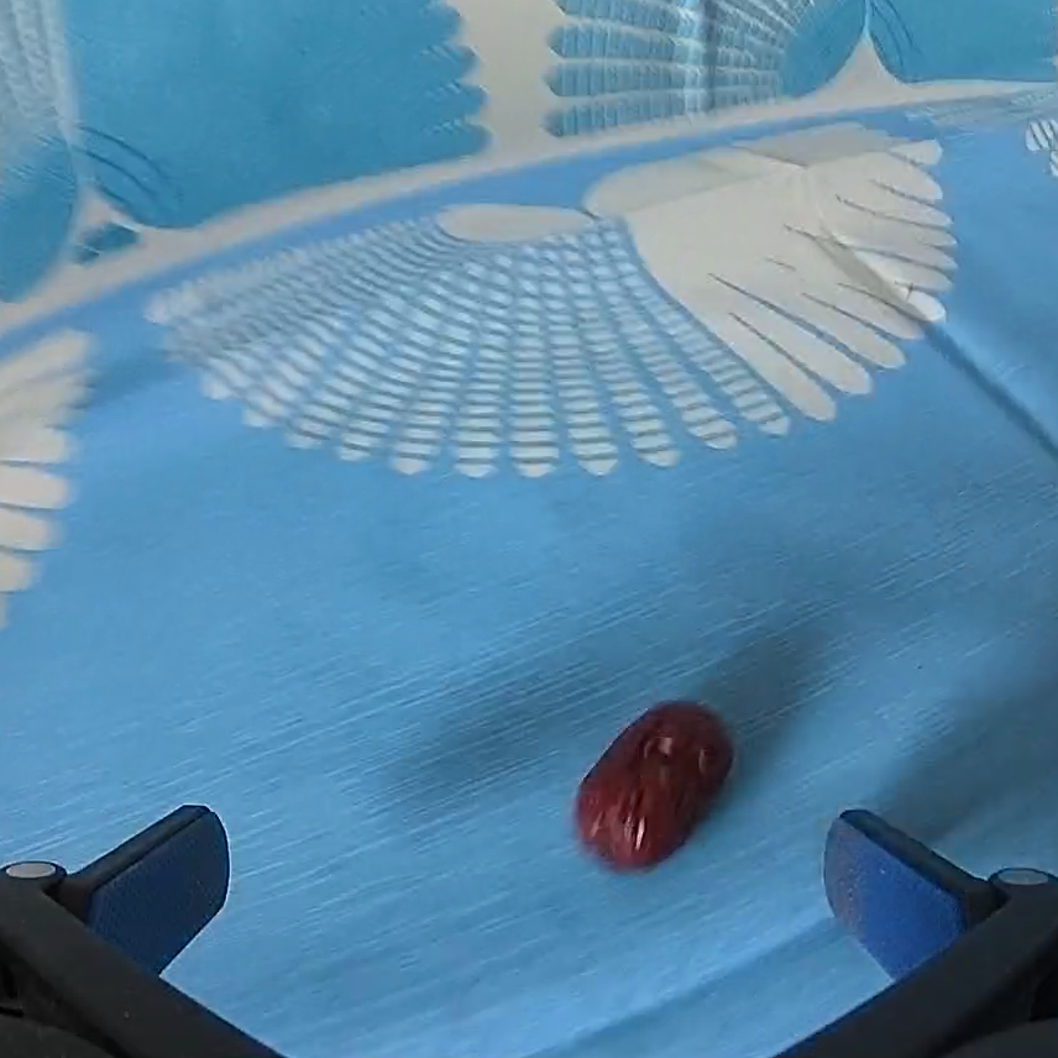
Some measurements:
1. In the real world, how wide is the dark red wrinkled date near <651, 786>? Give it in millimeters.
Something like 20 millimetres.
